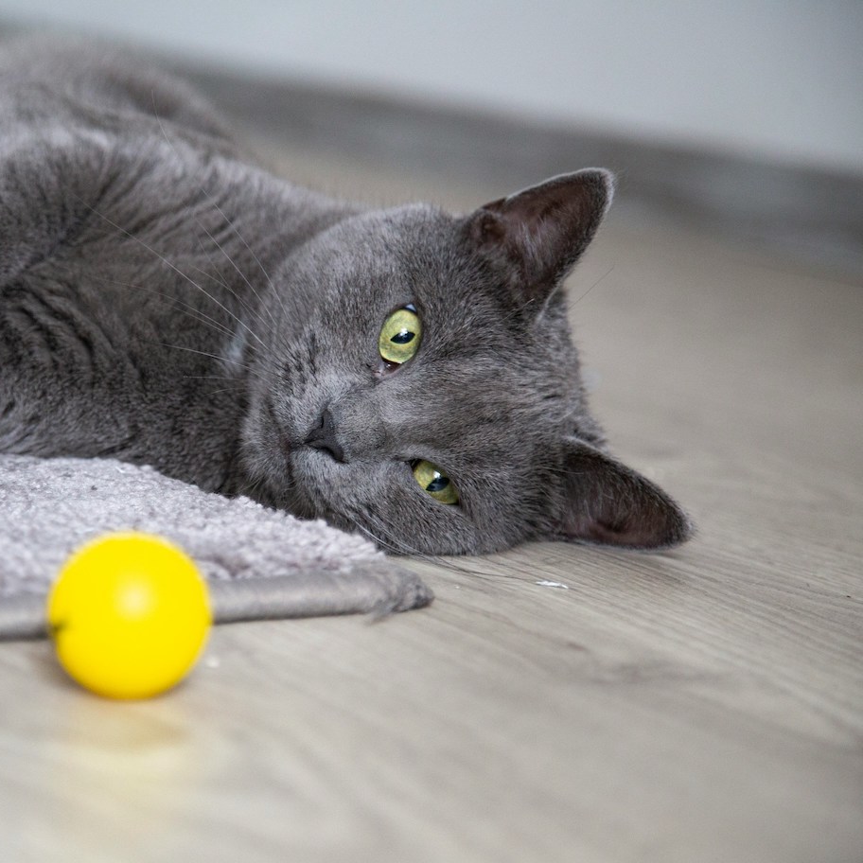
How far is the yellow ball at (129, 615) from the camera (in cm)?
54.8
